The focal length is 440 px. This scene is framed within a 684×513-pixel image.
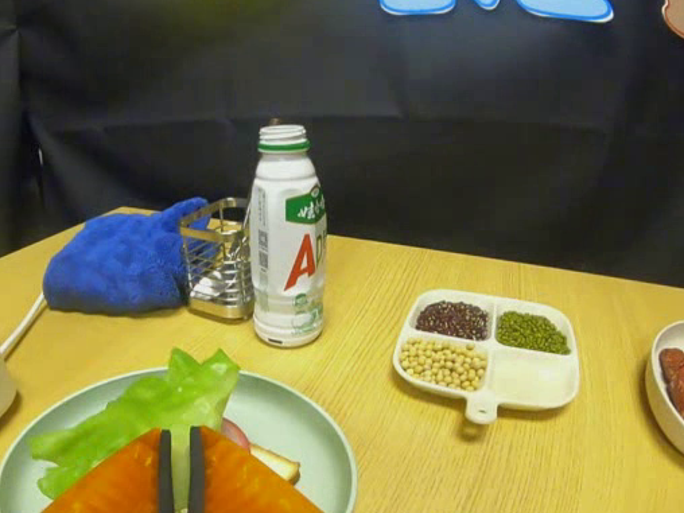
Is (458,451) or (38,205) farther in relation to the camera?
(38,205)

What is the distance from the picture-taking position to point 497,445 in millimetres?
270

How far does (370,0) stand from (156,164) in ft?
1.749

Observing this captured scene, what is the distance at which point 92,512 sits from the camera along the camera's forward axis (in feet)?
0.242

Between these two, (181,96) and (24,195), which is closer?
(181,96)

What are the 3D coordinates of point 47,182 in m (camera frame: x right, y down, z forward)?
(-0.711, -0.220, 0.897)

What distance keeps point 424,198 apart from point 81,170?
0.737 m

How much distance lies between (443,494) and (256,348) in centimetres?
22.4

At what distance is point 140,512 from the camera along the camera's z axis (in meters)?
0.080

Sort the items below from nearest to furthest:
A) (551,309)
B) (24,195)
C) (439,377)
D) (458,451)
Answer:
(458,451)
(439,377)
(551,309)
(24,195)

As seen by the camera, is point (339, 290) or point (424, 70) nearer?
point (339, 290)

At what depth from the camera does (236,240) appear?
390mm

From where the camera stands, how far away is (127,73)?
71.4 cm

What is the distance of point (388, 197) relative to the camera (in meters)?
0.676

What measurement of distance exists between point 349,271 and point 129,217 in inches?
10.99

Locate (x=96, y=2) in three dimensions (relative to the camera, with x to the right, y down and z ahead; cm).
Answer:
(-43.9, -61.0, 65.1)

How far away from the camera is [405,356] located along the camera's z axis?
35.2cm

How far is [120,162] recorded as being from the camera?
80.6cm

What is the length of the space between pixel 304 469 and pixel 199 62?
0.718 meters

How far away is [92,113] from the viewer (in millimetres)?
774

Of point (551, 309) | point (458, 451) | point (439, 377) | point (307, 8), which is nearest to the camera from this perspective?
point (458, 451)

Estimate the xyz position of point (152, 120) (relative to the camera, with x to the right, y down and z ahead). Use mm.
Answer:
(-342, -303, 744)

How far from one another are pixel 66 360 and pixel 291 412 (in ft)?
0.728
